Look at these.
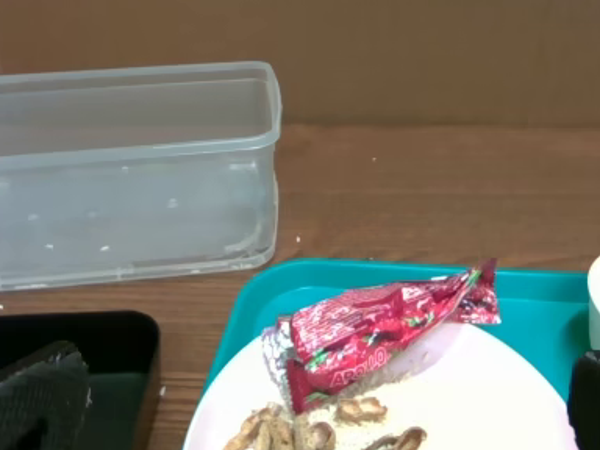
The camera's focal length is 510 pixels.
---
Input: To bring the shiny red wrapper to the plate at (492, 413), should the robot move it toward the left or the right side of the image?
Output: right
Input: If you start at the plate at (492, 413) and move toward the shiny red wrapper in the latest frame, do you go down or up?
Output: up
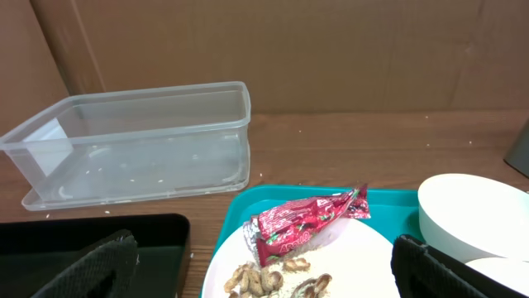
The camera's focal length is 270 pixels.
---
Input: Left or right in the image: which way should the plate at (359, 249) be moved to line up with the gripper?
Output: left
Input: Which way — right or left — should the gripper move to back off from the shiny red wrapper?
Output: left
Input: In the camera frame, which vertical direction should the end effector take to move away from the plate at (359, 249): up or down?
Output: up
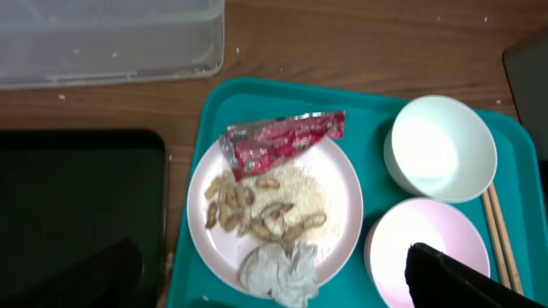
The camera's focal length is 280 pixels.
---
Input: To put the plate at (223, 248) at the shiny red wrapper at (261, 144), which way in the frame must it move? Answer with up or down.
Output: up
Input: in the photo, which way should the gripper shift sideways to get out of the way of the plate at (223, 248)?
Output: right
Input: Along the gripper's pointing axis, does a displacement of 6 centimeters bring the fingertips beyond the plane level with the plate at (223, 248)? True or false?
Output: false
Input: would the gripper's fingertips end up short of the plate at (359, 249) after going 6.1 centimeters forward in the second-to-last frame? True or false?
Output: true
